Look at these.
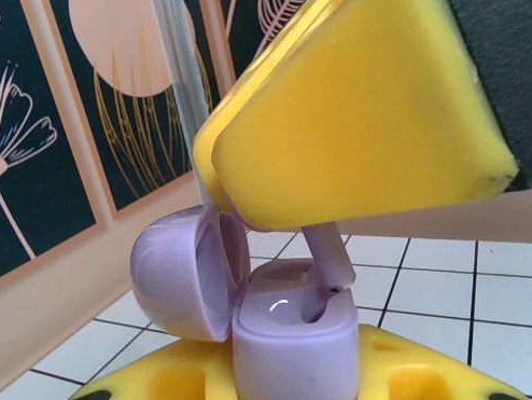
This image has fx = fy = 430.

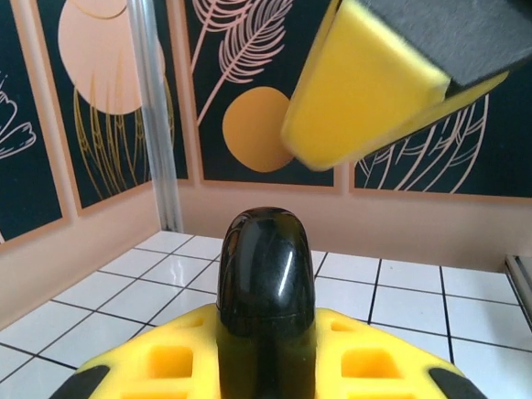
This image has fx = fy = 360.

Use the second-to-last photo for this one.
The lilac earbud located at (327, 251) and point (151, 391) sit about 3.6cm from each other.
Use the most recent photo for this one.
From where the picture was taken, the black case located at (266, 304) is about 6.6cm away.
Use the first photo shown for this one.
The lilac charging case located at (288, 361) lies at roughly 6.0cm from the camera.
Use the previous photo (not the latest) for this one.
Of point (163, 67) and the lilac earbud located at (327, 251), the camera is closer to the lilac earbud located at (327, 251).
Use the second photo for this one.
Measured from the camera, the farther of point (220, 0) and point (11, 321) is point (220, 0).
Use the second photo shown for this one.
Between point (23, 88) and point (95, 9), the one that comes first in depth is point (23, 88).
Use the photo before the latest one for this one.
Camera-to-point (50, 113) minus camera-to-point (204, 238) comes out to 53.5cm.
